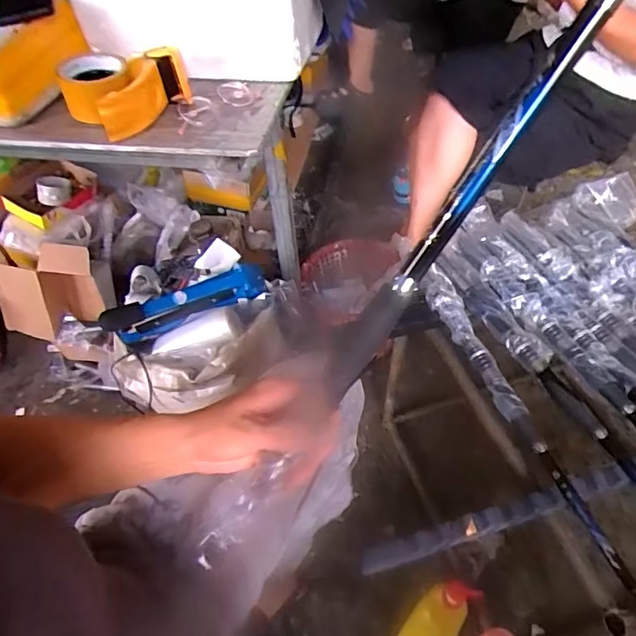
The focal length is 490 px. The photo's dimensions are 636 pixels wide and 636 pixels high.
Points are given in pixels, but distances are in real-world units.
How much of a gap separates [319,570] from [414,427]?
0.40 meters

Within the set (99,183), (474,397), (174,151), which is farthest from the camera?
(99,183)

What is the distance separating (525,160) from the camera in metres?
1.20

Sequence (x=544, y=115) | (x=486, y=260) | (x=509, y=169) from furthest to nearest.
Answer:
(x=509, y=169) > (x=544, y=115) > (x=486, y=260)

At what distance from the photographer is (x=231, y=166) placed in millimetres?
663

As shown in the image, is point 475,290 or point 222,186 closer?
point 475,290

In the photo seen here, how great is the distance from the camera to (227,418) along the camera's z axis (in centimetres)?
36.4

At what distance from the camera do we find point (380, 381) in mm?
1307

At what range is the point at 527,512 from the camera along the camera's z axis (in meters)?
0.58

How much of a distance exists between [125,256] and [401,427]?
2.817 ft

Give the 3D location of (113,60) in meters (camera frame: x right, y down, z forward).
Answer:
(-0.273, -0.343, 0.648)

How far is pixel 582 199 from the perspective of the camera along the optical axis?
0.91 m

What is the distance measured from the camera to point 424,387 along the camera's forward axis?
1.31 meters

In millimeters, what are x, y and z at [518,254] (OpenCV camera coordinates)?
(338, -107, 822)

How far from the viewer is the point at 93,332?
4.188 feet

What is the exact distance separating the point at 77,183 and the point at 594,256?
126.8cm

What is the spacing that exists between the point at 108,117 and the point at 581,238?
76.9cm

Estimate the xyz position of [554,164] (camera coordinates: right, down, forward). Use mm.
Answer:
(578, -376, 1191)

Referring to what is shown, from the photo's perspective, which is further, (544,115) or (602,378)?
(544,115)

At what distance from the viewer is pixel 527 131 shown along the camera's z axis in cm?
113.6

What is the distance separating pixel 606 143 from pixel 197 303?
1008mm

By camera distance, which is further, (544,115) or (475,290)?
(544,115)

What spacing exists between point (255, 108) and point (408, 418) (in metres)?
0.83
